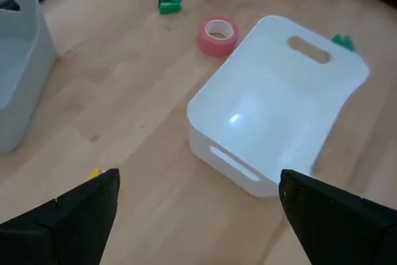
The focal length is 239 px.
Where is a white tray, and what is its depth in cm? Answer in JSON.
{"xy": [321, 96], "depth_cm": 32.9}
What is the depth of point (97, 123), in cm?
31.2
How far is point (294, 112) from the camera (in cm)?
33.2
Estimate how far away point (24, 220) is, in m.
0.063
